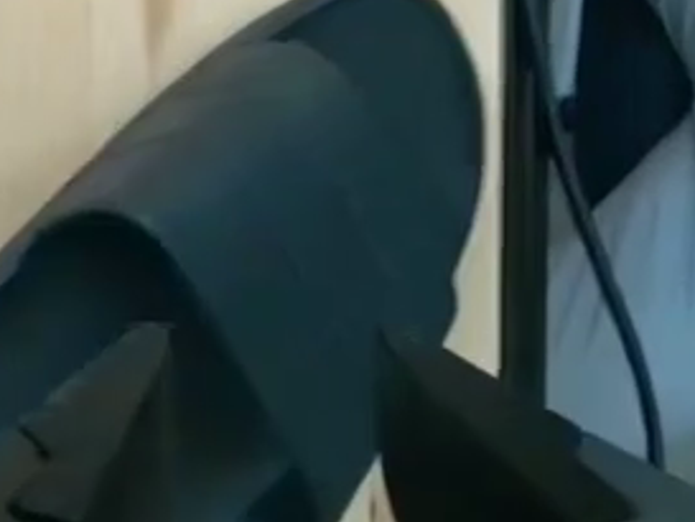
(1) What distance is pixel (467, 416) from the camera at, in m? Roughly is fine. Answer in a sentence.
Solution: The z-distance from the camera to pixel (467, 416) is 0.08 m.
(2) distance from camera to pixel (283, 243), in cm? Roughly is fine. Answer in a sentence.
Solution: Pixel (283, 243) is at a depth of 18 cm.
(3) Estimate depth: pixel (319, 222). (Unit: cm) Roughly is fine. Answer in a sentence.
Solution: The distance between the lens and pixel (319, 222) is 19 cm.
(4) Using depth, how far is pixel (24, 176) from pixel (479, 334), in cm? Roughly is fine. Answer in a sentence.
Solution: The real-world distance between pixel (24, 176) and pixel (479, 334) is approximately 15 cm.
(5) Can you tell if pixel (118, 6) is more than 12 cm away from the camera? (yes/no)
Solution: yes
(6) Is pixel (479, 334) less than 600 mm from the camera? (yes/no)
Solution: yes
